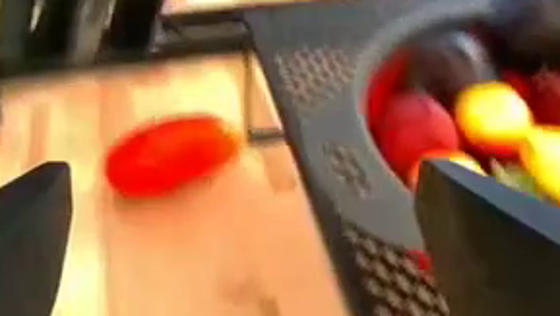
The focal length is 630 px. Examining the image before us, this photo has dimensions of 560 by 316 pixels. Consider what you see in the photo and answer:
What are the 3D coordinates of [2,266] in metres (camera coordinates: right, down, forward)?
(-0.034, 0.013, 0.075)

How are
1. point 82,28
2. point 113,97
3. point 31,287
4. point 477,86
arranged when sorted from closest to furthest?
point 31,287
point 82,28
point 477,86
point 113,97

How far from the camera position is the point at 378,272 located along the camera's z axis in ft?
1.130

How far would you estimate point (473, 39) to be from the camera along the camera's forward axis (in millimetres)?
339

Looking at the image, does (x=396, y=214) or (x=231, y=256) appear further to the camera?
(x=231, y=256)

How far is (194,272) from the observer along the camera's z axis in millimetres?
494

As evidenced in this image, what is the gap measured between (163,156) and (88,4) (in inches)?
13.53

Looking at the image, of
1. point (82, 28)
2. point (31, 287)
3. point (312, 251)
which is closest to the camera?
point (31, 287)

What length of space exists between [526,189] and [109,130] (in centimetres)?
41.4

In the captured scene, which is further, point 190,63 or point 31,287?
point 190,63

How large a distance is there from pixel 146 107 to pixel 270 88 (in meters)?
0.214

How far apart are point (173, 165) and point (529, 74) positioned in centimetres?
28.5

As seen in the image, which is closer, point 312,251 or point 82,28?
point 82,28

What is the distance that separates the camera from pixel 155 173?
1.686 ft

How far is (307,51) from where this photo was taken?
47.5 cm

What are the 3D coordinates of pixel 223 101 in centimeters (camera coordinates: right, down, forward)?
(-5.8, -5.7, 63.4)

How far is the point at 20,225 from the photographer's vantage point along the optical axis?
79 mm

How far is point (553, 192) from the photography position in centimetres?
27.9

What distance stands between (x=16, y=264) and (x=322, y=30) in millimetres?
439

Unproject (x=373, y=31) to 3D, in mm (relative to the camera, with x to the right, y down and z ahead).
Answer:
(71, -99, 498)

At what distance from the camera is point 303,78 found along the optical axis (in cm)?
45.2

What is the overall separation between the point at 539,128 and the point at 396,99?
66mm

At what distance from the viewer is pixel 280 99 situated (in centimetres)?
43.7
